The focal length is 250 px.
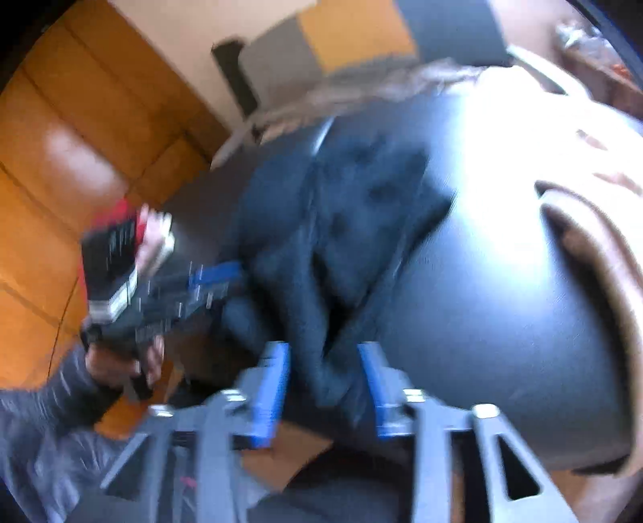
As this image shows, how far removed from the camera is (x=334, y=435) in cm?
15.8

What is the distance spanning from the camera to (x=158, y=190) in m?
1.07

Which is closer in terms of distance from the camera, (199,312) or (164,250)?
(199,312)

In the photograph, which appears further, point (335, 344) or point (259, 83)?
point (259, 83)

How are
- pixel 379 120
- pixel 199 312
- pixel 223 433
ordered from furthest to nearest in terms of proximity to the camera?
pixel 379 120 > pixel 199 312 > pixel 223 433

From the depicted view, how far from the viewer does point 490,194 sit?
0.19 meters

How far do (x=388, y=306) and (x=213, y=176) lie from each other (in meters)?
0.64

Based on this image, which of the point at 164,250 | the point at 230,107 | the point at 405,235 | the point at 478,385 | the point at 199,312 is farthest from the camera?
the point at 230,107

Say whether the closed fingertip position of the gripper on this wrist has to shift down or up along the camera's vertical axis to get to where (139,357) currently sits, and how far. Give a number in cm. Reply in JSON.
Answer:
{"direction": "down", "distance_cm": 3.2}

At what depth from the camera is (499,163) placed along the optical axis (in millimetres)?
197

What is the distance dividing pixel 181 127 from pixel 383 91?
1.23 meters

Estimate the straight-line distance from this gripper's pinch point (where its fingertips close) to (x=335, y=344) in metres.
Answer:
0.05

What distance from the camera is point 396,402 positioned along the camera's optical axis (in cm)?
7.6

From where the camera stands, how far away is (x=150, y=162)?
1004mm

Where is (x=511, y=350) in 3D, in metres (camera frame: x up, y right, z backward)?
(-0.046, 0.127, -0.123)

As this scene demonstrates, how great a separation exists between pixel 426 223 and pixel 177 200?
79.3 centimetres

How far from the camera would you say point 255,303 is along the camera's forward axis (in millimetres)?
211

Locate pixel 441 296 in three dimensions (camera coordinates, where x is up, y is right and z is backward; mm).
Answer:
(-12, 90, -169)

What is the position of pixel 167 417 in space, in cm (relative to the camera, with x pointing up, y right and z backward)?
(-4.8, -5.4, -6.5)

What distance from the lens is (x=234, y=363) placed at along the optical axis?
23.5cm

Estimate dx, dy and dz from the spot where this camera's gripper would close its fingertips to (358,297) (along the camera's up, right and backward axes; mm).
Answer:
(23, 28, -59)

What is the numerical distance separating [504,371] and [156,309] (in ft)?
0.78

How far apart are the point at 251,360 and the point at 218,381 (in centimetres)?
5.3

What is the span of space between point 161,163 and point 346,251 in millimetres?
1400

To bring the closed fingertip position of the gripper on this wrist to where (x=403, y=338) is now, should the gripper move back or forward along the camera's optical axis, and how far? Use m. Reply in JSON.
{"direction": "forward", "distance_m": 0.039}

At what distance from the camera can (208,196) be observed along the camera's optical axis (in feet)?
1.76
